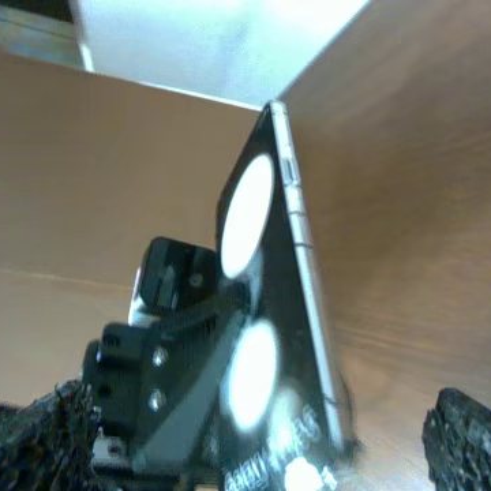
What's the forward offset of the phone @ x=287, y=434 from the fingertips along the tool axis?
roughly 1.7 centimeters
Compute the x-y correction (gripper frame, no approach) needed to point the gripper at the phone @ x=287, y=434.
0.6 centimeters right, then 2.7 centimeters down
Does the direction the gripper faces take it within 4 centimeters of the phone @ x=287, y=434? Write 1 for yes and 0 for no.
1
